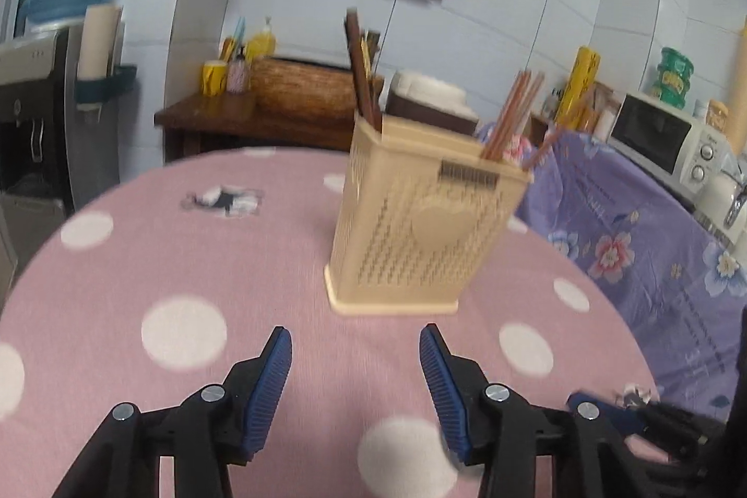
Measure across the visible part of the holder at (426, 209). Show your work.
Physical size ≈ 17.1 cm
Edges: (410, 313), (447, 131)
Apparent size = √((447 - 410)² + (313 - 131)²) = 186 px
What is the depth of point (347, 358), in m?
0.239
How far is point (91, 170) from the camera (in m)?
0.611
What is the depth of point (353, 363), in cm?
23.7
